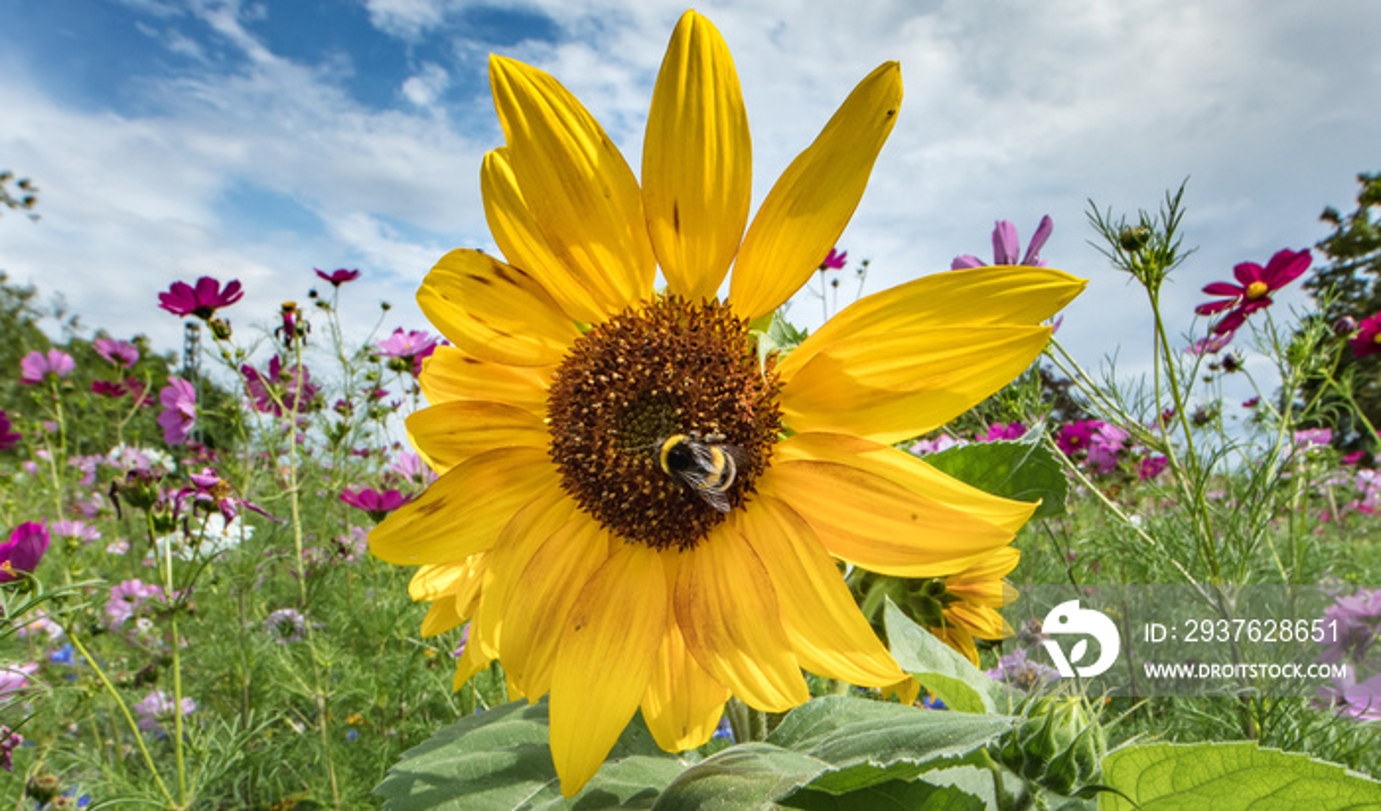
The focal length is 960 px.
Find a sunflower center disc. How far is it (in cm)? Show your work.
Position in the image: (657, 407)
Endpoints: (602, 523), (719, 302)
Size in the image = √((719 - 602)² + (523 - 302)²) = 250 px
Real size ≈ 5.5 cm
Distance from the camera = focal length × real size / size in the image = 960 × 5.5 / 250 = 21.1 cm
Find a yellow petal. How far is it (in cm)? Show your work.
Position in the image: (947, 306)
Endpoints: (778, 366), (1082, 279)
Size in the image = √((1082 - 778)² + (366 - 279)²) = 316 px
Real size ≈ 5.8 cm
Distance from the camera = focal length × real size / size in the image = 960 × 5.8 / 316 = 17.6 cm
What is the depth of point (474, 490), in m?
0.216
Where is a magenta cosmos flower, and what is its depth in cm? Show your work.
Position in the image: (1251, 289)
Endpoints: (1200, 314), (1307, 251)
Size in the image = √((1307 - 1200)² + (314 - 251)²) = 124 px
Real size ≈ 7.1 cm
Distance from the camera = focal length × real size / size in the image = 960 × 7.1 / 124 = 55.0 cm
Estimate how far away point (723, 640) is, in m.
0.194
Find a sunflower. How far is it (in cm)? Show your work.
Position in the image: (689, 373)
Endpoints: (571, 794), (719, 36)
Size in the image = √((719 - 571)² + (794 - 36)²) = 772 px
Real size ≈ 16.2 cm
Distance from the camera = focal length × real size / size in the image = 960 × 16.2 / 772 = 20.1 cm
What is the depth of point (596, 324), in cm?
22.1
